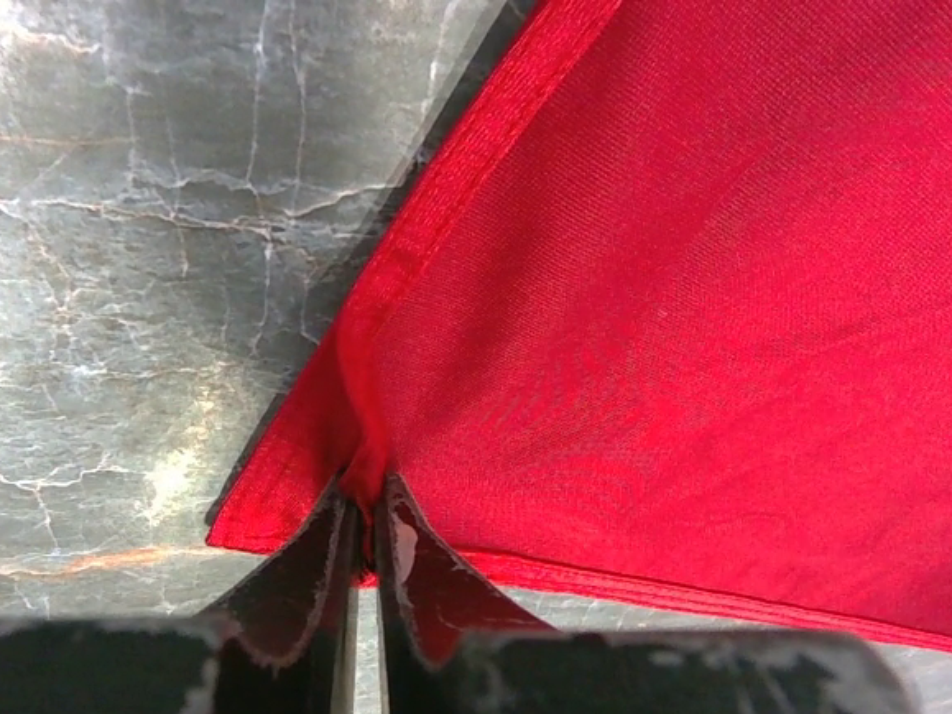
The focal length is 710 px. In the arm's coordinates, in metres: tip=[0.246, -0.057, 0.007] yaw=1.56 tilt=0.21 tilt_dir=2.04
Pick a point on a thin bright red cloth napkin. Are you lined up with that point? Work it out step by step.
Thin bright red cloth napkin: at (689, 354)
Going straight down, the gripper lands at: (364, 482)
Offset right in the picture ~ 0.065 m
Offset up in the picture ~ 0.027 m
Picture right, in the arm's axes = (cos(yaw), sin(yaw)) = (cos(1.56), sin(1.56)) = (0.011, 1.000)
Picture up, in the arm's axes = (-sin(yaw), cos(yaw)) = (-1.000, 0.011)
Move = offset right * picture right + offset up * picture up = 0.065 * (0.011, 1.000) + 0.027 * (-1.000, 0.011) = (-0.026, 0.065) m
Goal = tip + move = (0.246, -0.057) + (-0.026, 0.065) = (0.220, 0.008) m
Distance to move = sqrt((-0.026)**2 + 0.065**2) = 0.070 m
Lined up (within 0.02 m)? 0.070 >= 0.02, so no
